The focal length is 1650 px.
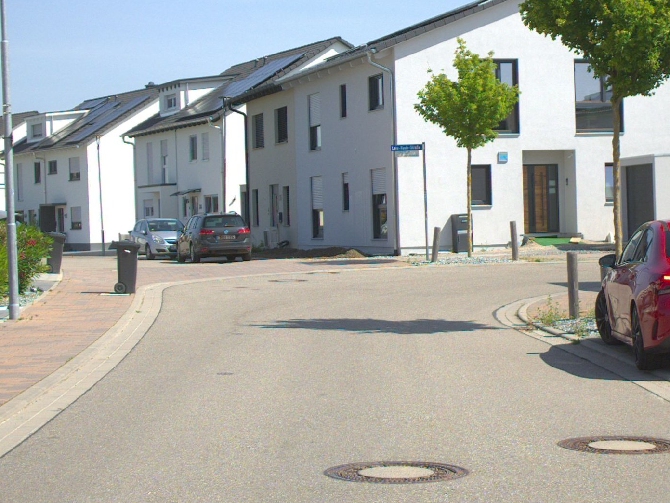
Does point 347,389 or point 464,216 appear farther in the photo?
point 464,216

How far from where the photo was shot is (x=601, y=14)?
21.0 metres

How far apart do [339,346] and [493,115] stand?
21878 mm

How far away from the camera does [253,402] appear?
13287 mm

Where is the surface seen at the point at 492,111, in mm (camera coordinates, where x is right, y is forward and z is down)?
(3792, 39669, -3349)

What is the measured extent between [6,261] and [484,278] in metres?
11.8

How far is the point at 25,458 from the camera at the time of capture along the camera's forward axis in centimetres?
1036

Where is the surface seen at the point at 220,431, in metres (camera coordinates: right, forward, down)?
(-0.80, 11.61, 1.26)

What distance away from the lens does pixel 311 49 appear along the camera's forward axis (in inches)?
3083

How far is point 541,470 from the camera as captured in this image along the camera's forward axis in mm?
9926

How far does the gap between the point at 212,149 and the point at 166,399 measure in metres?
62.8

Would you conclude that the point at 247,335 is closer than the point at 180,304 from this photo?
Yes

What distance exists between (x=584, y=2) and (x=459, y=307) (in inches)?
268

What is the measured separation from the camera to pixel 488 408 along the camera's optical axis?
42.8 ft

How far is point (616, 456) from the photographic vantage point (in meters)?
10.7

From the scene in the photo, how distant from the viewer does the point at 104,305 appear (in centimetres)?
2589

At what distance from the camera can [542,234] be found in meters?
49.7

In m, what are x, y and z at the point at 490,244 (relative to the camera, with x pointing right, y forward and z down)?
(4.55, 48.30, -0.20)

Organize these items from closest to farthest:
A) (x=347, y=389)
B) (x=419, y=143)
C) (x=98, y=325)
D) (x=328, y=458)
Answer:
(x=328, y=458) < (x=347, y=389) < (x=98, y=325) < (x=419, y=143)

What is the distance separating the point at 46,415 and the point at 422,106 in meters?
35.8

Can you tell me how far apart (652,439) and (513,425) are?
1119 mm

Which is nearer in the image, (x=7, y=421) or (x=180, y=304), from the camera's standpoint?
(x=7, y=421)

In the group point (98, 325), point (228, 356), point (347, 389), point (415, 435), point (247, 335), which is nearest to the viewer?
point (415, 435)
